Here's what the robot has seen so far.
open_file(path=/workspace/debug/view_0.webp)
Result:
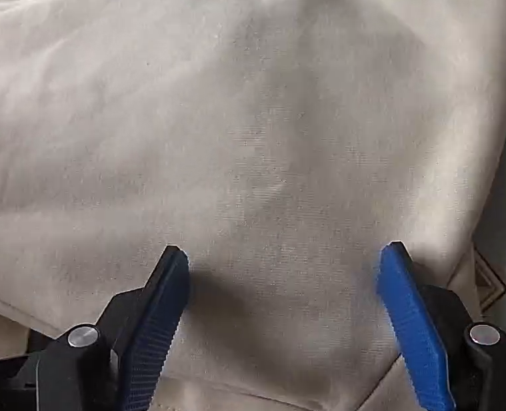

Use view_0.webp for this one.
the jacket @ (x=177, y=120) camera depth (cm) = 14.6
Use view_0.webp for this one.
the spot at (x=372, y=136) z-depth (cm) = 12.9
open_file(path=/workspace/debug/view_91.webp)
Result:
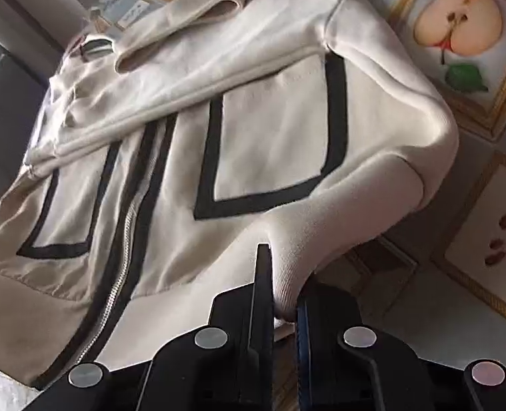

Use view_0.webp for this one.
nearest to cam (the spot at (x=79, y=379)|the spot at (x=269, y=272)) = spot at (x=79, y=379)
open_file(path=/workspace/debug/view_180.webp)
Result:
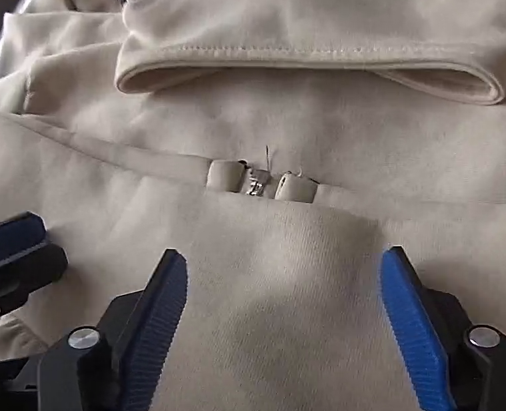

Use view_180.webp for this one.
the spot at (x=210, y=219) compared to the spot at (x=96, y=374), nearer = spot at (x=96, y=374)
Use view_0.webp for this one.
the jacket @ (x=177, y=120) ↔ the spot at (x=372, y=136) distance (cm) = 7.0
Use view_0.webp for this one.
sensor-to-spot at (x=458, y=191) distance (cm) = 11.4
